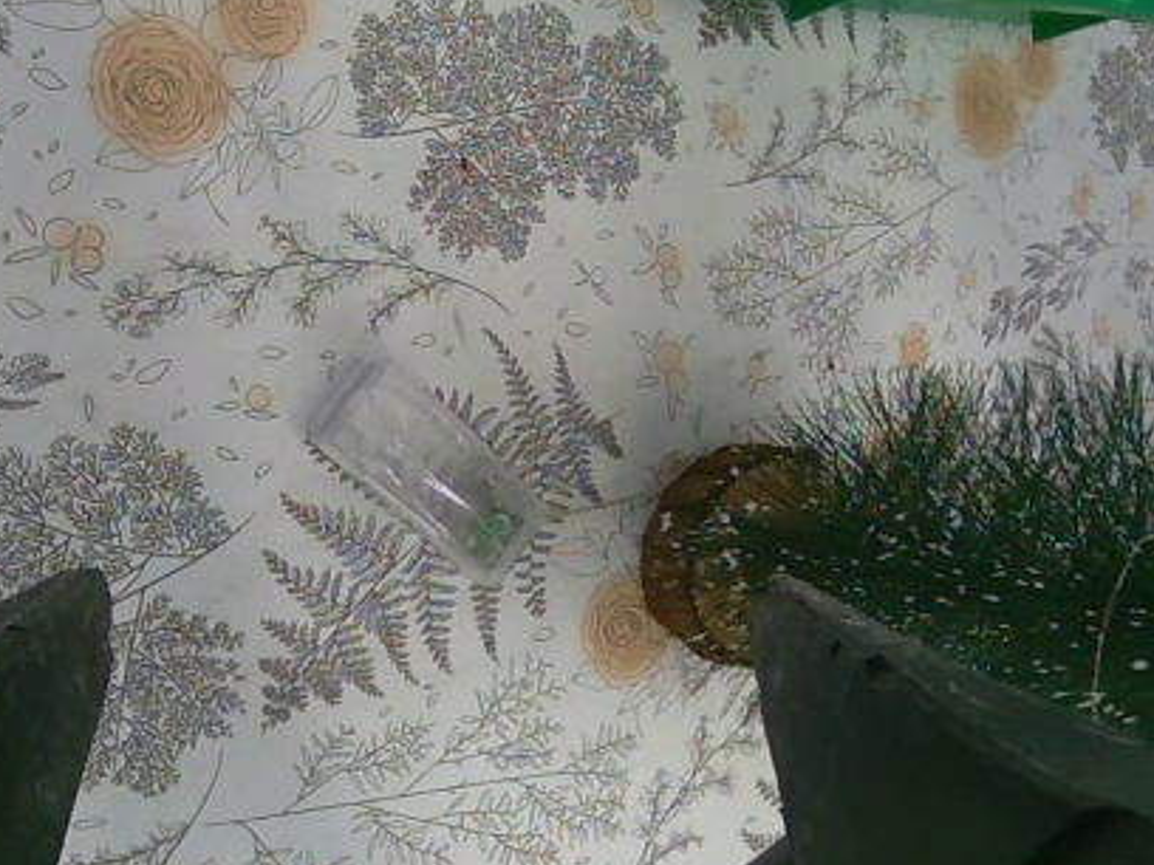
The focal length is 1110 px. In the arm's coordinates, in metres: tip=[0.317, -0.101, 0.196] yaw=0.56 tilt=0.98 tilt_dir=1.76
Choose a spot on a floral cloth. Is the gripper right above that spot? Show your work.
Floral cloth: pixel (1, 120)
Going straight down, the gripper lands at: (124, 530)
Offset right in the image ≈ -0.036 m
Offset up in the image ≈ 0.111 m
Image right, in the arm's axes = (cos(yaw), sin(yaw)) = (cos(0.56), sin(0.56)) = (0.847, 0.531)
Image up, in the arm's axes = (-sin(yaw), cos(yaw)) = (-0.531, 0.847)
Move = offset right × image right + offset up × image up = -0.036 × (0.847, 0.531) + 0.111 × (-0.531, 0.847) = (-0.089, 0.075) m
New position = tip + move = (0.317, -0.101) + (-0.089, 0.075) = (0.228, -0.026) m
Distance to move = √((-0.089)² + 0.075²) = 0.116 m
Lined up (within 0.02 m)? 0.116 ≥ 0.02, so no
